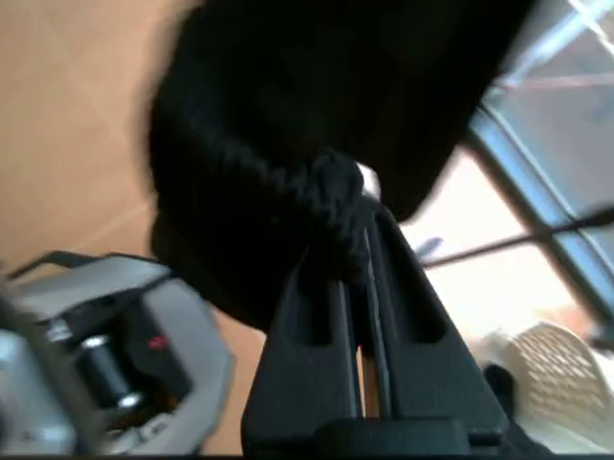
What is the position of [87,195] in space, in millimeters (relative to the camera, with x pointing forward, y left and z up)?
(1223, 626, 100)

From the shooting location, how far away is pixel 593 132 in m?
1.16

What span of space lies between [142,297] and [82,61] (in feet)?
2.64

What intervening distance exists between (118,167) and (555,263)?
1423 millimetres

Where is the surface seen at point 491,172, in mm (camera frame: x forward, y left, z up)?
(1432, -626, 194)

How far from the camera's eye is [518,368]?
4.232ft

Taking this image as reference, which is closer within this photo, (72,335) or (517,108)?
(72,335)

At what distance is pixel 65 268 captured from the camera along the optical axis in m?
0.97

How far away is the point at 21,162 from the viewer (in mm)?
1208

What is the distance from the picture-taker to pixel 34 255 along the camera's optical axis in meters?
1.17

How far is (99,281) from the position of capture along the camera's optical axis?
947 millimetres

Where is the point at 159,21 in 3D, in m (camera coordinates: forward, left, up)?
(1.351, 0.466, 0.662)

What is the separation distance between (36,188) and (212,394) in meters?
0.78

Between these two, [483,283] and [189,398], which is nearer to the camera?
[189,398]

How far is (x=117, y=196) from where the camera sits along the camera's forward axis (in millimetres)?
1236

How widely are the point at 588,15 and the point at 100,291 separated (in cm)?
130.1

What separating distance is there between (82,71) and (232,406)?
3.536 feet

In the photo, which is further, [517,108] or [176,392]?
[517,108]

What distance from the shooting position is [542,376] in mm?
1224

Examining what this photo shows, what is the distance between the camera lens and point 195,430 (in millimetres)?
936

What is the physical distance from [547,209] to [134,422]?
135.0 centimetres
